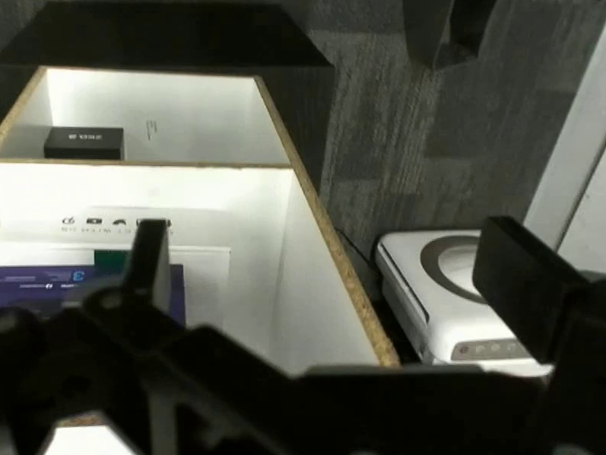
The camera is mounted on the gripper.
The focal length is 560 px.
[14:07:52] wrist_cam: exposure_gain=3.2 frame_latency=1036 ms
(1) Quick one: depth of the white cabinet near (262, 219) (cm)? No need to be exact. Say it as you would aloud.
Solution: fifty centimetres
(2) What's the distance from my viewpoint to the black box near (83, 144) (cm)? No need to be exact. Say it as you would aloud.
Solution: sixty-three centimetres
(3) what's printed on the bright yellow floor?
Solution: the floor isn't yellow, it's dark grey with a streaky pattern.
(4) Estimate the distance between the camera and the purple box near (26, 294). Measure in cm. No need to be exact. Say it as you would aloud.
Solution: forty centimetres
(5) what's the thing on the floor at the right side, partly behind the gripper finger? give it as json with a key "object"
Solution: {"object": "white appliance with a round grey ring on top"}
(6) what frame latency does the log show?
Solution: 1036 ms
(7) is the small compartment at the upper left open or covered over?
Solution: it's open, you can see right into it.
